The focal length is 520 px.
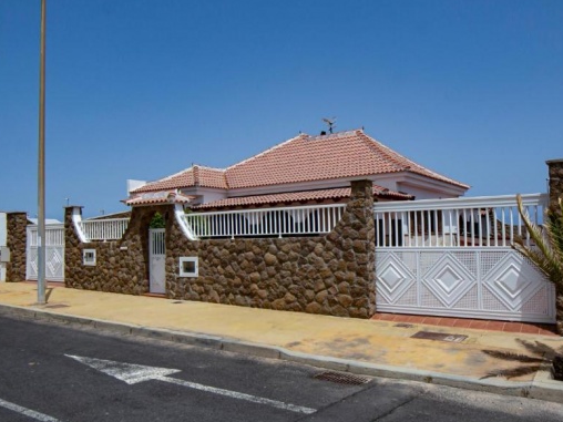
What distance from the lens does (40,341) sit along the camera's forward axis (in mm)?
9145

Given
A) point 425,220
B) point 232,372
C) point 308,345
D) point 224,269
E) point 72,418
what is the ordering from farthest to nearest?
point 224,269 → point 425,220 → point 308,345 → point 232,372 → point 72,418

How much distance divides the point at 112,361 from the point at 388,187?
11500 millimetres

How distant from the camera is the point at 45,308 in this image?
497 inches

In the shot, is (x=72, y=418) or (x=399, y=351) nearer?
(x=72, y=418)

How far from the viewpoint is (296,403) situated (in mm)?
5636

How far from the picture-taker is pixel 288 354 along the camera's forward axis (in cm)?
773

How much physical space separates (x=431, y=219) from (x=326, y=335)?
3127 mm

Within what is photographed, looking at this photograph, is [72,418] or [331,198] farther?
[331,198]

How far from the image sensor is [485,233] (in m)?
9.62

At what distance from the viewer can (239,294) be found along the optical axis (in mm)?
12460

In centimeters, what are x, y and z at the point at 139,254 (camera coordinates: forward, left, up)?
(1498, 407, -124)

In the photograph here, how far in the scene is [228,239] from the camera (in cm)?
1272

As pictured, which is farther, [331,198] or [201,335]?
[331,198]

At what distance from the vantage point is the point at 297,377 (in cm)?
680

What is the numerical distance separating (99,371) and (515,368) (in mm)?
5473

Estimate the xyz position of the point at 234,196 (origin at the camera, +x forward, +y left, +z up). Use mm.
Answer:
(21704, 1957, 600)

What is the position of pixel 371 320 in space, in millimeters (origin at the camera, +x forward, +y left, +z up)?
(10149, -1771, -2150)

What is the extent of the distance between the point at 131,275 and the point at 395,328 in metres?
8.64

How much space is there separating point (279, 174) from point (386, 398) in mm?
15003

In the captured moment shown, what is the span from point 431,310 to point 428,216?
1821 mm

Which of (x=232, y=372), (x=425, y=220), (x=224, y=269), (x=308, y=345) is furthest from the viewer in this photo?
(x=224, y=269)

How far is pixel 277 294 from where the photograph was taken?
11745 millimetres
